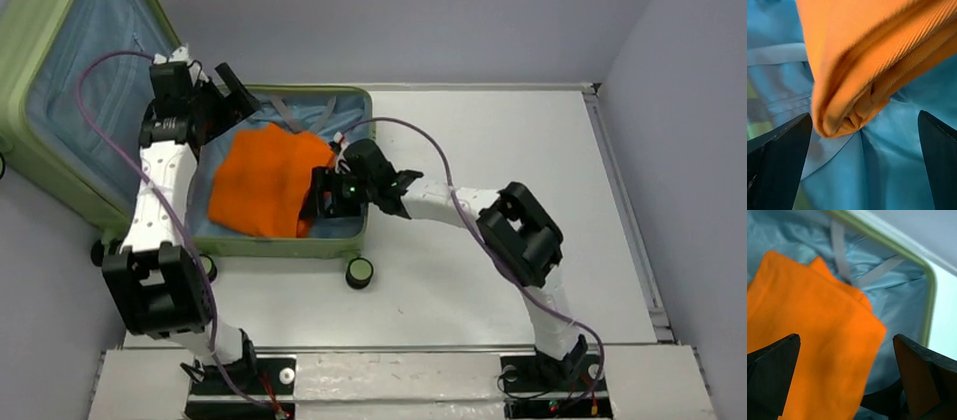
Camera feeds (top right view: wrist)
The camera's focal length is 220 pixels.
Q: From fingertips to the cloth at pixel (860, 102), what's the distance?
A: 0.010 metres
